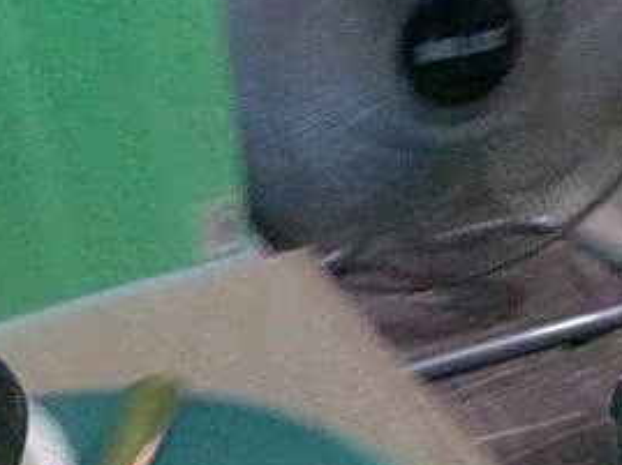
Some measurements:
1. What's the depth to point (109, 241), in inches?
14.8
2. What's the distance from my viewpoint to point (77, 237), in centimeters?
37.0
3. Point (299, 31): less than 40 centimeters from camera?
No.
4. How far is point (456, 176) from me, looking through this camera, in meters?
0.806
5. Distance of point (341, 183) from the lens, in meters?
0.770
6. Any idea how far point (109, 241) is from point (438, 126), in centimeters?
41.0
